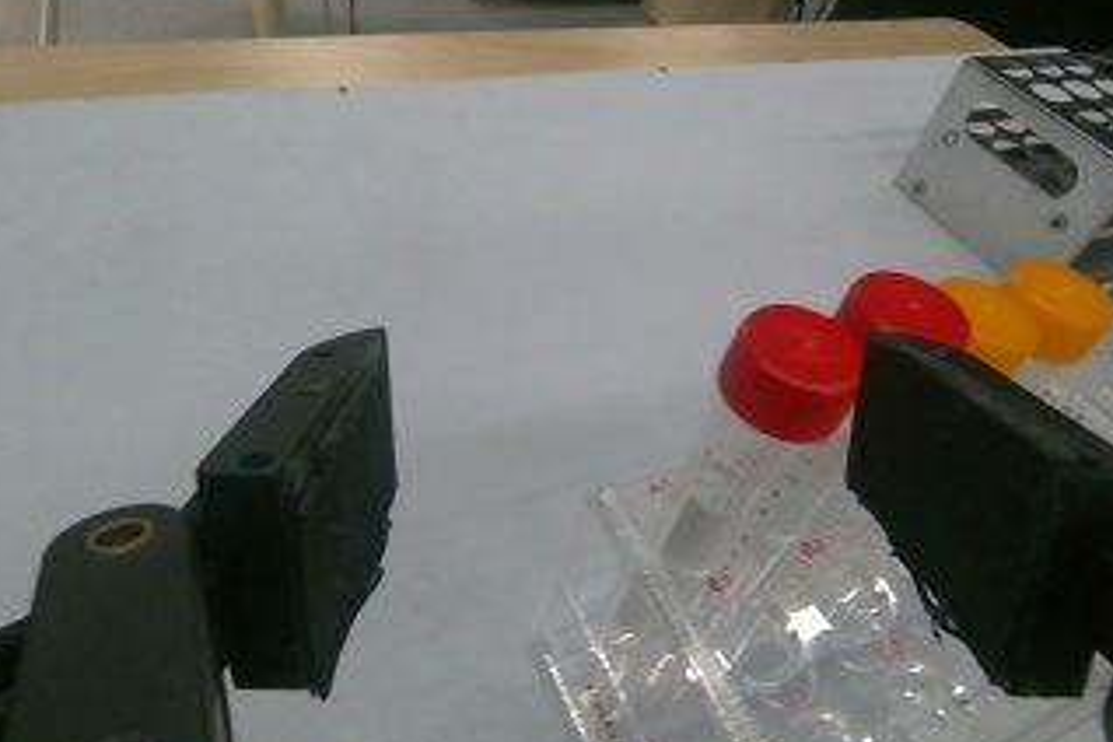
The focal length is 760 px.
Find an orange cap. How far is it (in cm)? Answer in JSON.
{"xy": [1002, 323], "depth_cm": 13.9}
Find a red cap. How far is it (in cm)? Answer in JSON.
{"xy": [789, 362], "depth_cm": 11.8}
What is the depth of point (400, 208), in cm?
33.3
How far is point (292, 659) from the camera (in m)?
0.074
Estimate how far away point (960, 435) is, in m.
0.083
